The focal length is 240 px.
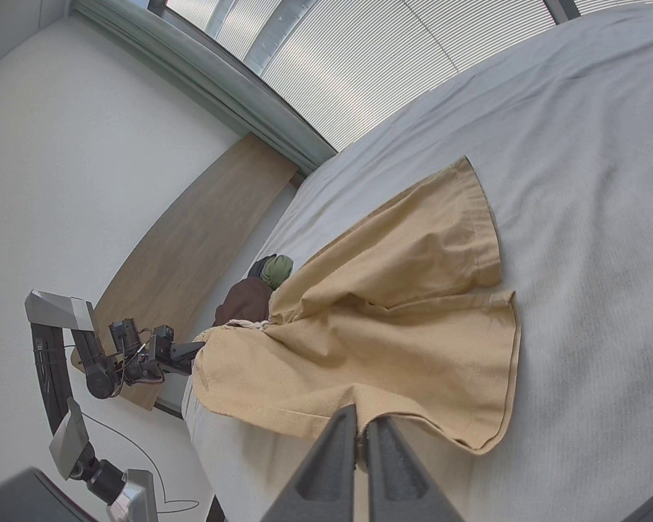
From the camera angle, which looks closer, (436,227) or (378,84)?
(436,227)

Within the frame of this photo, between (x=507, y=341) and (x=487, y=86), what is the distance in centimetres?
63.8

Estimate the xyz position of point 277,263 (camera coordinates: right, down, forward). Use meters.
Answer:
(-0.135, 0.007, 0.647)

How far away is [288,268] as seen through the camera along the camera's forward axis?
2.090 ft

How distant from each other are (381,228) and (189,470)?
120.1 centimetres

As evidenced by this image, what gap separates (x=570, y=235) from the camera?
5.39 inches

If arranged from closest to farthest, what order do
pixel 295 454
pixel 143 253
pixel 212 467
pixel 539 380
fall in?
pixel 539 380 < pixel 295 454 < pixel 212 467 < pixel 143 253

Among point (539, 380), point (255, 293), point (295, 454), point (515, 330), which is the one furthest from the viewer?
point (255, 293)

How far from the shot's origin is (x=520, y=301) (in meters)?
0.150

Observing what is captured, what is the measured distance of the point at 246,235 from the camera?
3.935ft

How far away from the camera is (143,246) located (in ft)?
3.035

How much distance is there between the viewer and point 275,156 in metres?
1.433

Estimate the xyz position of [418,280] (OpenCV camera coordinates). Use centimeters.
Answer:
(9.1, 1.8, 22.4)

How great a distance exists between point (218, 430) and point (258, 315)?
28.1cm

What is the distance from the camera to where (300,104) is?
127.2 cm

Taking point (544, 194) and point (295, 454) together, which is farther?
point (295, 454)

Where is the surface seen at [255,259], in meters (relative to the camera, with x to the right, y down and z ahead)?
(-0.325, -0.008, 1.078)

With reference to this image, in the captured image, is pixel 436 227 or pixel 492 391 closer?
pixel 492 391

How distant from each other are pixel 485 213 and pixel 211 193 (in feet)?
4.105

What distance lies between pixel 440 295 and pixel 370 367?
0.098 metres

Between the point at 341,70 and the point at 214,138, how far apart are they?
808 mm

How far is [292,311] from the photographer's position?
0.373 m

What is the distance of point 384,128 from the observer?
87.9cm
